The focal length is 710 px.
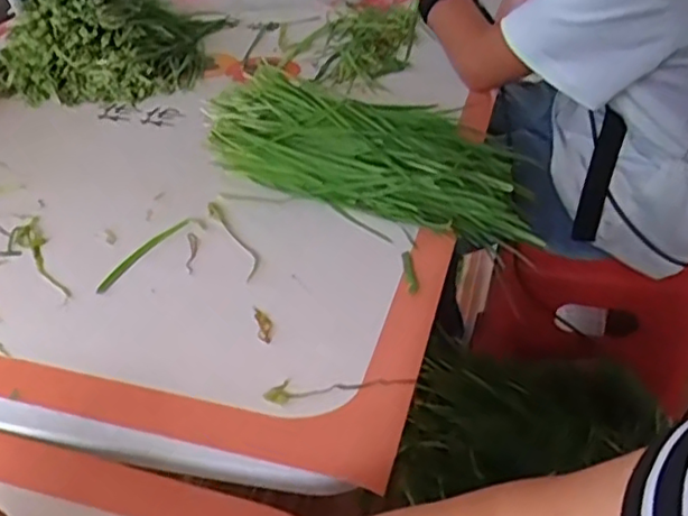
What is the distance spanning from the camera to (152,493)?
16.96 inches

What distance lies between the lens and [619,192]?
0.959 metres

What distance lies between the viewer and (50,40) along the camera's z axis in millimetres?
870

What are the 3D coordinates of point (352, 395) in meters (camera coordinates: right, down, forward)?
(0.006, 0.094, 0.483)

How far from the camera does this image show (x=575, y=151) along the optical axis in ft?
3.176

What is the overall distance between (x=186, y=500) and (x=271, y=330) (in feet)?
0.478

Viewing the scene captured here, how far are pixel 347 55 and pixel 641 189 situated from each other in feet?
1.416

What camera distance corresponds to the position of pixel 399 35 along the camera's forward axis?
3.389 ft

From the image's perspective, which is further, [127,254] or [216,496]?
[127,254]

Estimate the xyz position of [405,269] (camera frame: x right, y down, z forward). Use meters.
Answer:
(0.052, 0.010, 0.596)

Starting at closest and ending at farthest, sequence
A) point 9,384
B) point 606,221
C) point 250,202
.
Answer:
point 9,384
point 250,202
point 606,221

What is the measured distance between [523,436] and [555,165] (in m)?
0.381

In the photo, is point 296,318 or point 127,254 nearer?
point 296,318

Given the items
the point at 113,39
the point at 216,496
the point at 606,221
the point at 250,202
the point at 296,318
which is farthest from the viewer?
the point at 606,221

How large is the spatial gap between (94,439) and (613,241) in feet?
2.535

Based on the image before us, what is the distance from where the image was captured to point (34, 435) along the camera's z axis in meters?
0.457

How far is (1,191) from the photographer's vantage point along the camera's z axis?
0.710m

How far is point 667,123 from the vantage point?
2.884 ft

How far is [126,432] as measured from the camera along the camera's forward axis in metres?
0.455

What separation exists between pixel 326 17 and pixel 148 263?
0.641 m

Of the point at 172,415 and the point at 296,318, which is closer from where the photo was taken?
the point at 172,415

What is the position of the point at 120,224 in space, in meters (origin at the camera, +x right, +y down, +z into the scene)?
(-0.207, -0.031, 0.652)

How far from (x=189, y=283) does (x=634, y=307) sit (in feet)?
2.438
